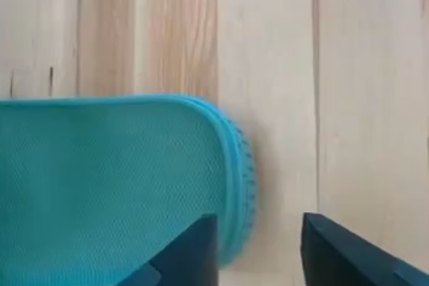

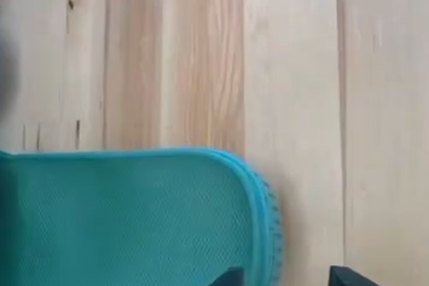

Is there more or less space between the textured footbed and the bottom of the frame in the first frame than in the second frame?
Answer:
More.
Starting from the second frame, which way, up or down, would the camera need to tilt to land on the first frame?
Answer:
Down.
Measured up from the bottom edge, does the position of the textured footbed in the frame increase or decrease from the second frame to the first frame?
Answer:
Increase.
